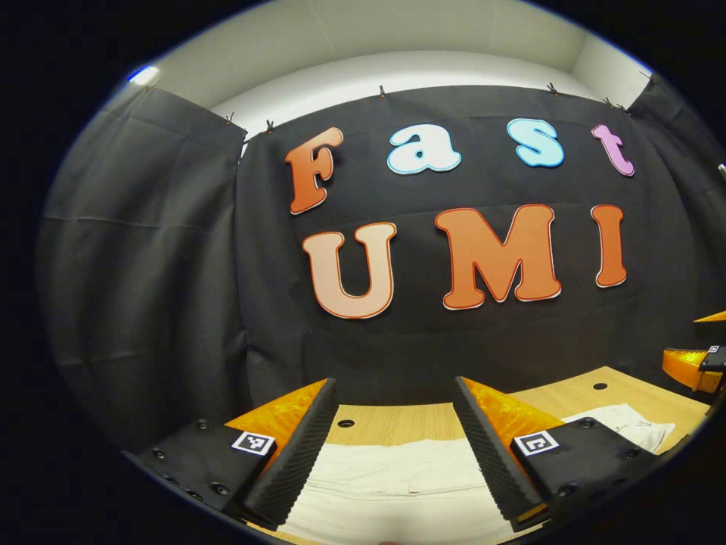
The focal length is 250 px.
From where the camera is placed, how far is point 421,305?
666 millimetres

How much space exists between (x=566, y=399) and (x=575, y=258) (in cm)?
52.3

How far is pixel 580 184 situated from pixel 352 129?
2.757ft

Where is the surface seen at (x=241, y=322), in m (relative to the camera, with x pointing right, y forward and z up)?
(-0.454, 0.800, -0.205)

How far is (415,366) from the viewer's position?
669mm

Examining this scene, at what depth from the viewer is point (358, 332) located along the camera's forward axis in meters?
0.724

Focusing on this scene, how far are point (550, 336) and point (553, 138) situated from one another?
0.761 meters

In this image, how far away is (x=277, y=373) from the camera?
75.6 centimetres

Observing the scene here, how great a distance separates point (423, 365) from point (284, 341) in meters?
0.472

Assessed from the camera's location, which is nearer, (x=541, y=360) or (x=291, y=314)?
(x=541, y=360)

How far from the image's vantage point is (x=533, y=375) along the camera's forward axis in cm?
55.7

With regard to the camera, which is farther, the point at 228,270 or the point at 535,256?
the point at 228,270

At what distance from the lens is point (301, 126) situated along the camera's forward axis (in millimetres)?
847

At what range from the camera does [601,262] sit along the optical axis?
476 millimetres

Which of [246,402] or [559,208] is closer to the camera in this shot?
[559,208]

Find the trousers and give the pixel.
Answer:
(396, 478)

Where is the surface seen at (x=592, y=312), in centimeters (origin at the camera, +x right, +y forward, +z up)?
(70.6, 48.9, -14.3)

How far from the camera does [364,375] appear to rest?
72.3 cm
